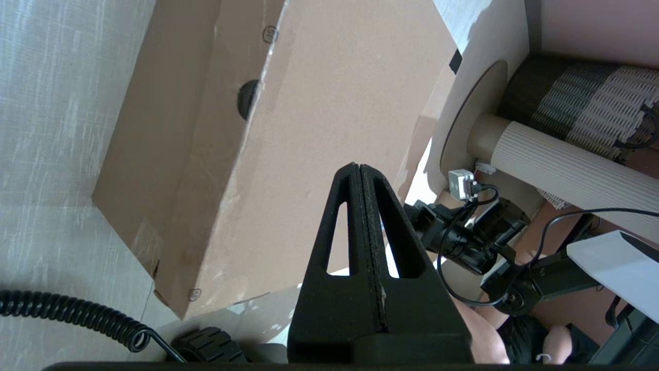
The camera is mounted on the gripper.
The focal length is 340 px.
1. 1.5 m: is the spot at (500, 140) farther than that from the camera?
No.
2. Which one is closer up, the spot at (127, 24) or the spot at (264, 45)?
spot at (264, 45)
3. What is the distance between the camera and the spot at (53, 28)? Answer in metres. Just the number.
0.211
4. How far off is the spot at (143, 318) from whoever took this picture? Answer in metres. Just the number.
0.414
5. Roughly how far is the spot at (127, 24) from the spot at (264, 45) in the actual scene? Answer in metres. Just the number.
0.127
6. Taking depth into account, what's the distance between the spot at (229, 212) and the spot at (53, 28)? Answer in metres. Just the number.
0.162
7. How far away from the viewer does the spot at (208, 144) sit? Answer in metres. Just the number.
0.208
